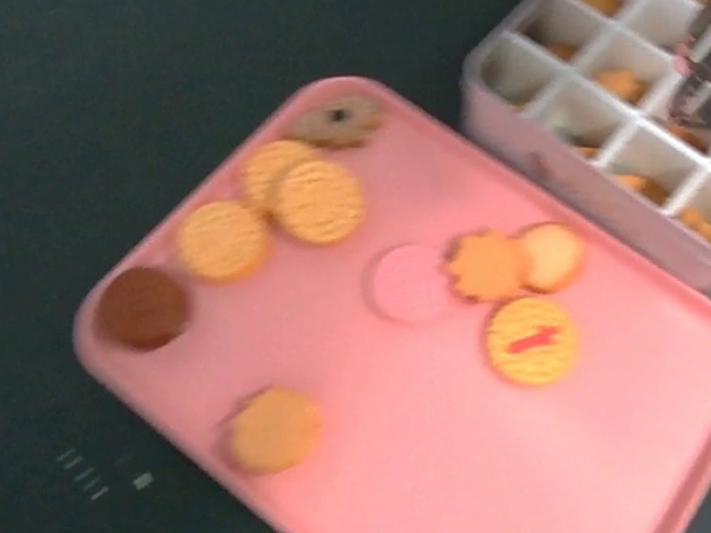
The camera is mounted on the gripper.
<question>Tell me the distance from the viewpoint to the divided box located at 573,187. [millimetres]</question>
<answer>Around 362 mm</answer>
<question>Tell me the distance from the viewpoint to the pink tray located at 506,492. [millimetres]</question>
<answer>Around 330 mm</answer>
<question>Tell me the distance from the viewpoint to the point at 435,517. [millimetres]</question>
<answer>Around 330 mm</answer>
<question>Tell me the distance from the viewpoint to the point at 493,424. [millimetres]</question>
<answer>Around 344 mm</answer>
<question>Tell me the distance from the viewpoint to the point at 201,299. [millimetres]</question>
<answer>Around 388 mm</answer>
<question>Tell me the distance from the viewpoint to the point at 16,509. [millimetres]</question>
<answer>Around 360 mm</answer>
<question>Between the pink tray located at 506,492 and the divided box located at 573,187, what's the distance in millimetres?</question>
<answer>Around 161 mm</answer>
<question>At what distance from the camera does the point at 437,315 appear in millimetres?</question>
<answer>Around 370 mm</answer>
